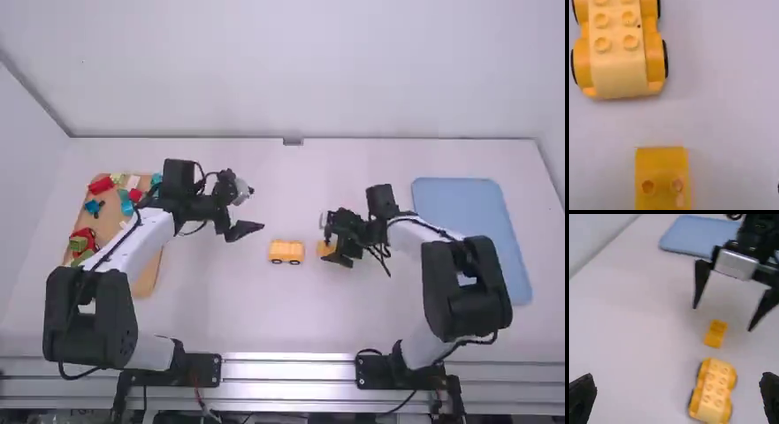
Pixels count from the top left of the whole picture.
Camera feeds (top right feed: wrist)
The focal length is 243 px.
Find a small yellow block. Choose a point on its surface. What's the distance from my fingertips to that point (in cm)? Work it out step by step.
Where the fingertips would meet: at (666, 180), depth ≈ 9.5 cm
Small yellow block: at (662, 166), depth ≈ 13.6 cm
Forward = object depth − fingertip depth = 13.6 − 9.5 = 4.1 cm
Right of the fingertips ≈ -0.2 cm
Down from the fingertips ≈ 0.7 cm
Straight-line distance = √(forward² + right² + down²) = √(4.1² + (-0.2)² + 0.7²) = 4.2 cm
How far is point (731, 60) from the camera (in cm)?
18.6
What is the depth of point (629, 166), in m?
0.159
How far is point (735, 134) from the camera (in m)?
0.169
